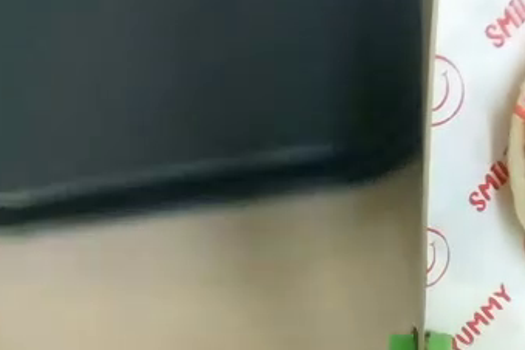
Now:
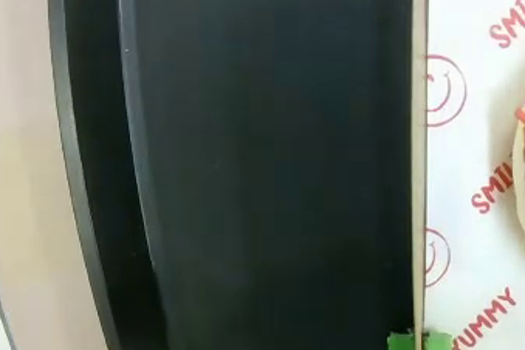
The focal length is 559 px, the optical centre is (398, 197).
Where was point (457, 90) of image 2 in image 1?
moved
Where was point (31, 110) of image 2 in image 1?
out of view
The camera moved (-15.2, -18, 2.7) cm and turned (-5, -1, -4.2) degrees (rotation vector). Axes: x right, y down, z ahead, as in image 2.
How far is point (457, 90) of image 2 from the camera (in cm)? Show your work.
Match in image 1: it moved, so can't triangulate
Depth ≈ 14.2 cm
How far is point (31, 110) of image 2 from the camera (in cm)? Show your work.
Match in image 1: out of view, so can't triangulate
Depth ≈ 12.5 cm
